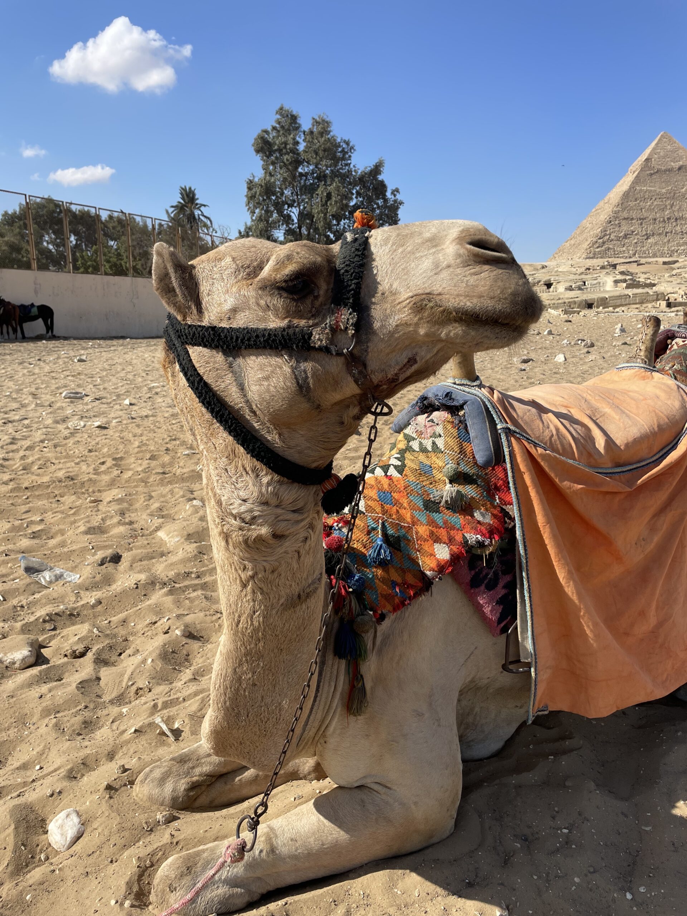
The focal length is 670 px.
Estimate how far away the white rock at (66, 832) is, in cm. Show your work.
Edges: (79, 814), (50, 845)
Actual size: about 15.1 cm
Size in pixels = sqrt((79 - 50)^2 + (845 - 814)^2) = 42 px
Distance from the camera = focal length * actual size / size in pixels = 670 * 15.1 / 42 = 240.9 cm
